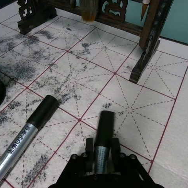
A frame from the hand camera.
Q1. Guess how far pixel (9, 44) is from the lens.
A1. Pixel (9, 44) sits about 30.2 centimetres away.

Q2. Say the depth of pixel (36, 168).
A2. It's about 16.9 centimetres away.

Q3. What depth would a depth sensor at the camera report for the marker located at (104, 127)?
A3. Around 17.4 centimetres.

